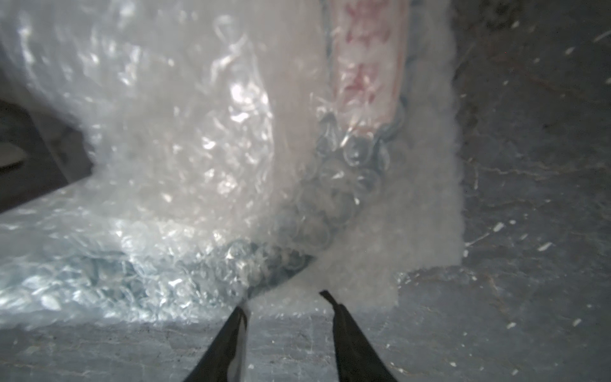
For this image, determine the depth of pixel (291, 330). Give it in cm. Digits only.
13.2
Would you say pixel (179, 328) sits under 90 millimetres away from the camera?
No.
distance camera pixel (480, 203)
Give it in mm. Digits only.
108
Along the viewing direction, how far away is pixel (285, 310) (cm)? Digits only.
12.0
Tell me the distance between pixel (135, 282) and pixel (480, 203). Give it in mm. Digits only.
161
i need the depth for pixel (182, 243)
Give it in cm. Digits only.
8.0
